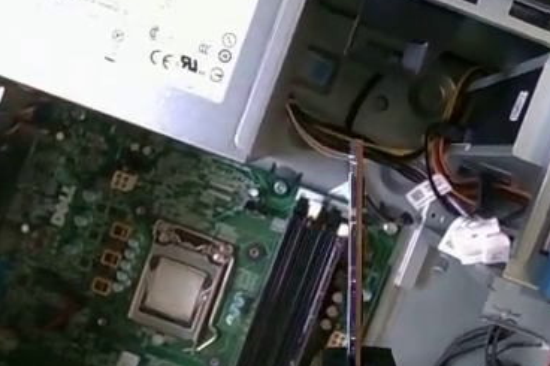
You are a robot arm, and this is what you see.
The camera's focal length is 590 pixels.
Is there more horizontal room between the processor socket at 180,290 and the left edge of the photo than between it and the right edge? no
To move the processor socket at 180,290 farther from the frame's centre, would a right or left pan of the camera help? right
